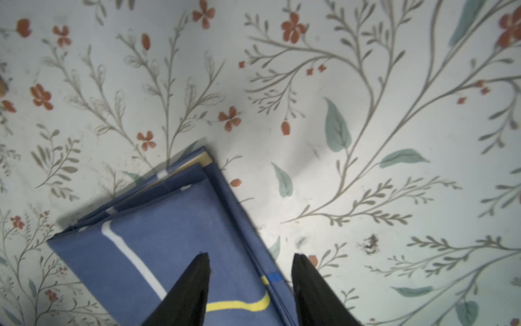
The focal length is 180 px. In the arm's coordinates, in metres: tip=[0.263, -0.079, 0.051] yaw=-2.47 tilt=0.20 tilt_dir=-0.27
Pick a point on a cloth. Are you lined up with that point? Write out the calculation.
Cloth: at (129, 248)
Where the gripper would land: (261, 214)
Gap right in the picture ≈ -0.104 m
Gap up in the picture ≈ -0.030 m
Picture right, in the arm's axes = (cos(yaw), sin(yaw)) = (cos(-2.47), sin(-2.47)) = (-0.783, -0.622)
Picture up, in the arm's axes = (-sin(yaw), cos(yaw)) = (0.622, -0.783)
Move = gap right * picture right + gap up * picture up = -0.104 * (-0.783, -0.622) + (-0.030) * (0.622, -0.783) = (0.063, 0.088) m
Target = tip + move = (0.263, -0.079) + (0.063, 0.088) = (0.326, 0.009) m
Distance to move = sqrt(0.063^2 + 0.088^2) = 0.108 m
Lined up (within 0.02 m)? 0.108 >= 0.02, so no
